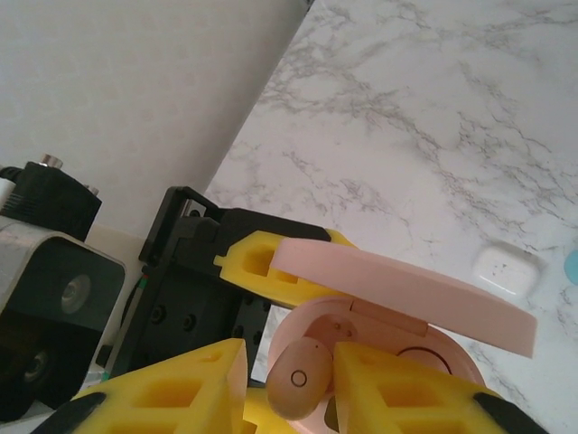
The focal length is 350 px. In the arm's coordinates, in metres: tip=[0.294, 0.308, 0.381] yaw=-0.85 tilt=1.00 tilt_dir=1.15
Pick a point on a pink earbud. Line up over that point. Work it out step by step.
Pink earbud: pixel (298, 378)
Going straight down, the gripper lands at: (294, 351)
Offset right in the picture ≈ 0.004 m
Offset up in the picture ≈ -0.006 m
Picture right, in the arm's axes = (cos(yaw), sin(yaw)) = (cos(-0.85), sin(-0.85)) = (0.660, -0.751)
Picture up, in the arm's axes = (-sin(yaw), cos(yaw)) = (0.751, 0.660)
Move = offset right · picture right + offset up · picture up = 0.004 · (0.660, -0.751) + (-0.006) · (0.751, 0.660) = (-0.002, -0.007) m
New position = tip + move = (0.294, 0.308) + (-0.002, -0.007) = (0.292, 0.301) m
Length of the move = √((-0.002)² + (-0.007)²) = 0.007 m
Lined up before the move (within 0.02 m)? 0.007 < 0.02, so yes
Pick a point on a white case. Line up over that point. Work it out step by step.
White case: pixel (508, 269)
Going straight down, the gripper lands at: (294, 351)
Offset right in the picture ≈ 0.047 m
Offset up in the picture ≈ 0.092 m
Picture right, in the arm's axes = (cos(yaw), sin(yaw)) = (cos(-0.85), sin(-0.85)) = (0.660, -0.751)
Picture up, in the arm's axes = (-sin(yaw), cos(yaw)) = (0.751, 0.660)
Move = offset right · picture right + offset up · picture up = 0.047 · (0.660, -0.751) + 0.092 · (0.751, 0.660) = (0.100, 0.025) m
New position = tip + move = (0.294, 0.308) + (0.100, 0.025) = (0.394, 0.333) m
Length of the move = √(0.100² + 0.025²) = 0.103 m
Lined up before the move (within 0.02 m)? 0.103 ≥ 0.02, so no
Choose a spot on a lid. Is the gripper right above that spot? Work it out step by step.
Lid: pixel (406, 289)
Going straight down, the gripper lands at: (294, 351)
Offset right in the picture ≈ 0.035 m
Offset up in the picture ≈ 0.011 m
Picture right, in the arm's axes = (cos(yaw), sin(yaw)) = (cos(-0.85), sin(-0.85)) = (0.660, -0.751)
Picture up, in the arm's axes = (-sin(yaw), cos(yaw)) = (0.751, 0.660)
Move = offset right · picture right + offset up · picture up = 0.035 · (0.660, -0.751) + 0.011 · (0.751, 0.660) = (0.031, -0.019) m
New position = tip + move = (0.294, 0.308) + (0.031, -0.019) = (0.325, 0.289) m
Length of the move = √(0.031² + (-0.019)²) = 0.036 m
Lined up (within 0.02 m)? 0.036 ≥ 0.02, so no
